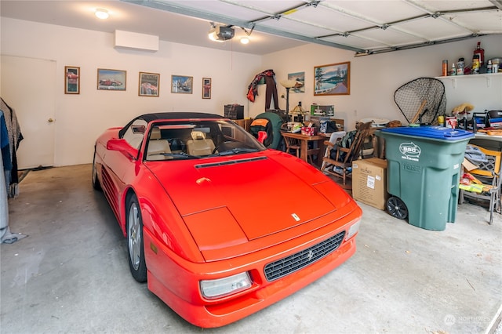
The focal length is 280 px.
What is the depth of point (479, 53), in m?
3.670
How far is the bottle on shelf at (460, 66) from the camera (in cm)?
379.7
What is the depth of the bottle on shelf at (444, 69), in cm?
397.7
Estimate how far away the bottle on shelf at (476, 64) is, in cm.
362.7
